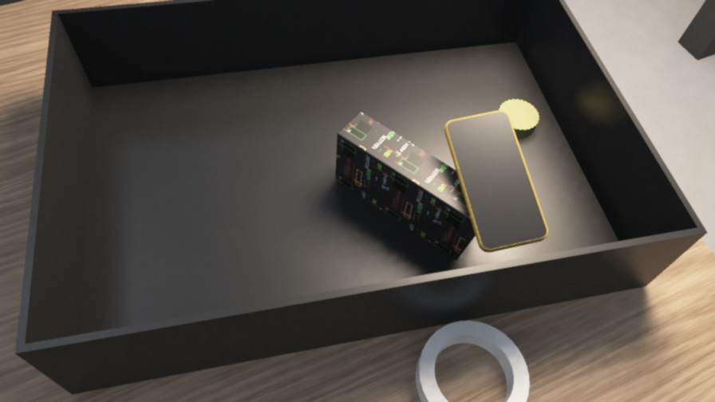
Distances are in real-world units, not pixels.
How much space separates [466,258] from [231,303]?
10.16 inches

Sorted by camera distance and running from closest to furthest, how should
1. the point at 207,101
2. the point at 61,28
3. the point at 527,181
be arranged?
1. the point at 527,181
2. the point at 61,28
3. the point at 207,101

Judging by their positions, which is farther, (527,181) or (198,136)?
(198,136)

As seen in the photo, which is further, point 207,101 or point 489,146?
point 207,101

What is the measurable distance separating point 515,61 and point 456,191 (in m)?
0.323

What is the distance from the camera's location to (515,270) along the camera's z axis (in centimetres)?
51.1

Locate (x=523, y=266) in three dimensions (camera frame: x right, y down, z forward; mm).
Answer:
(147, 57, 506)

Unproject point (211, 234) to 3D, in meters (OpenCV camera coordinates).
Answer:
(-0.161, 0.037, 0.635)

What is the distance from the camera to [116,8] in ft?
2.145

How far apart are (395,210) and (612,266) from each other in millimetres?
229

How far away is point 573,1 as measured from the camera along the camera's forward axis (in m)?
1.936

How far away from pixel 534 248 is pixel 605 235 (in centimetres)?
8.9

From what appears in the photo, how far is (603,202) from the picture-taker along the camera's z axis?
677 mm

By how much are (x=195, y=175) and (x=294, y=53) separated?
0.217 m

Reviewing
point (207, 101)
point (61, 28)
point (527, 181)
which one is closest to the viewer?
point (527, 181)

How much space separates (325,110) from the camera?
743mm

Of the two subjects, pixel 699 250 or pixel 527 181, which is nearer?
pixel 527 181

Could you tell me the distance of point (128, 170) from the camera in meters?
0.675

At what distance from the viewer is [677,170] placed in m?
1.562

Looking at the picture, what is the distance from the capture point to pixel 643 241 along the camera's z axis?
1.716ft

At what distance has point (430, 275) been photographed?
0.492 m

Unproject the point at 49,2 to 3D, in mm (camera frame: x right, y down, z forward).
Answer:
(-446, -287, 829)

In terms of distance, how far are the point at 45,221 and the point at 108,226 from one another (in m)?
0.114
